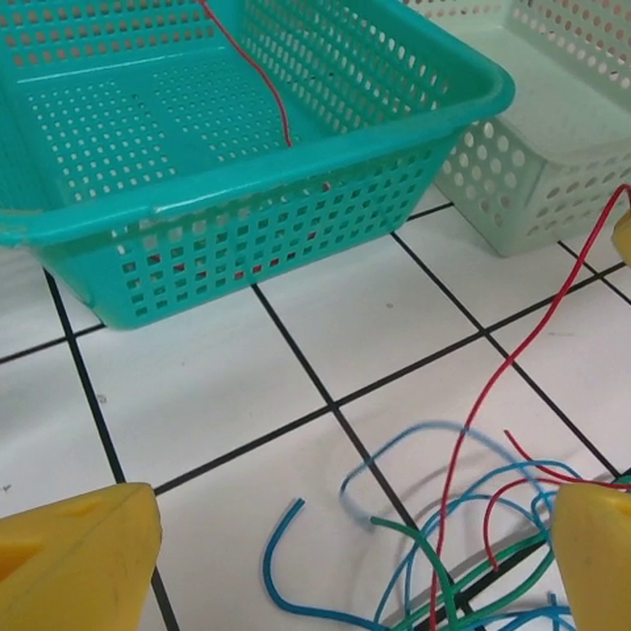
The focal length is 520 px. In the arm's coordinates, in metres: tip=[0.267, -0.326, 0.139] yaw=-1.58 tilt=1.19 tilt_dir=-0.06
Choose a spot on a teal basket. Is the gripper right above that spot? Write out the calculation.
Teal basket: at (107, 141)
Going straight down, the gripper lands: below the picture
Gap right in the picture ~ -0.164 m
Gap up in the picture ~ 0.308 m
Picture right, in the arm's axes = (cos(yaw), sin(yaw)) = (cos(-1.58), sin(-1.58)) = (-0.009, -1.000)
Picture up, in the arm's axes = (-sin(yaw), cos(yaw)) = (1.000, -0.009)
Move = gap right * picture right + gap up * picture up = -0.164 * (-0.009, -1.000) + 0.308 * (1.000, -0.009) = (0.309, 0.161) m
Target = tip + move = (0.267, -0.326) + (0.309, 0.161) = (0.576, -0.165) m
Distance to move = sqrt(0.309**2 + 0.161**2) = 0.348 m
Lined up (within 0.02 m)? 0.348 >= 0.02, so no
